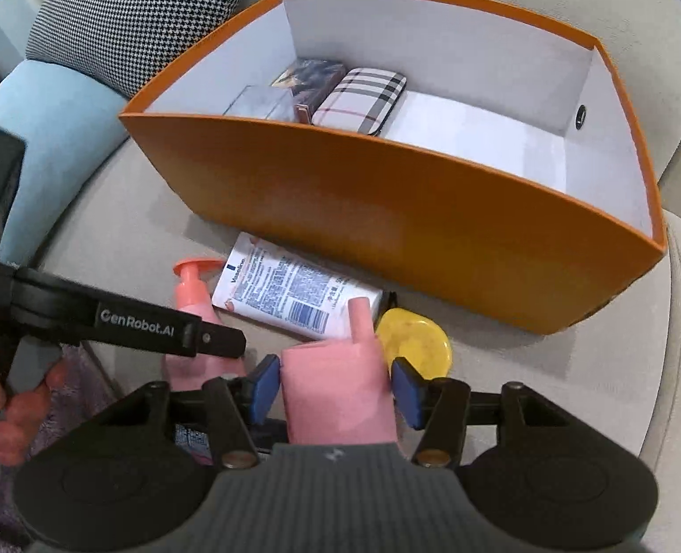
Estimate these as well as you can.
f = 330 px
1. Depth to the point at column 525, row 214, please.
Estimated at 0.103 metres.
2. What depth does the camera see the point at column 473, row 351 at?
The point at column 473, row 351 sits about 0.188 metres away.
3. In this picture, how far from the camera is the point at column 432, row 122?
Around 0.279 metres.
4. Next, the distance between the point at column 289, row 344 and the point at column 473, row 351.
Roughly 0.116 metres in a straight line.
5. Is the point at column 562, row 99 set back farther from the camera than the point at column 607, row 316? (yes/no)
Yes.
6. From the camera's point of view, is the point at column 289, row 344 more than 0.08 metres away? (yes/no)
Yes.
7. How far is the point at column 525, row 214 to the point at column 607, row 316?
It's about 0.157 metres.
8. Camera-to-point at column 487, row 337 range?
I'd estimate 0.190 metres.
